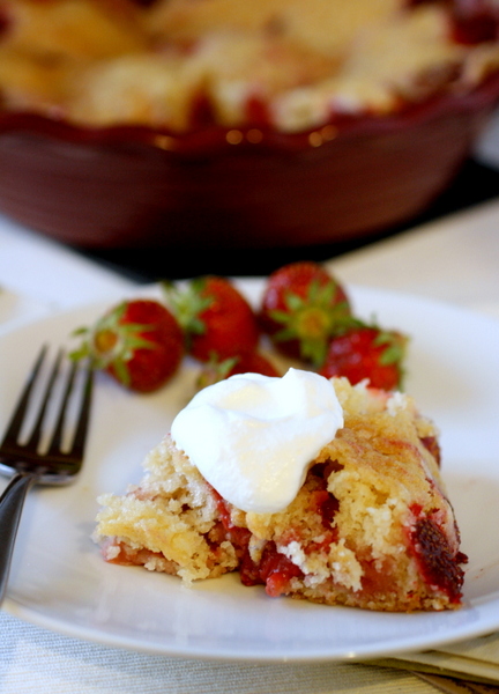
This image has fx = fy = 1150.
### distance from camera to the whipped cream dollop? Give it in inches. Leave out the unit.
11.5

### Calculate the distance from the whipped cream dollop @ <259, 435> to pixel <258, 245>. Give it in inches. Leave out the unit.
9.0

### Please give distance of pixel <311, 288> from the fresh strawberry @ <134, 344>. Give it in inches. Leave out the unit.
2.7

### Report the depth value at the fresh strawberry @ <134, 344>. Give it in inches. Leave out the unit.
15.5

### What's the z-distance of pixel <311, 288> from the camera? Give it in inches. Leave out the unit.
16.3

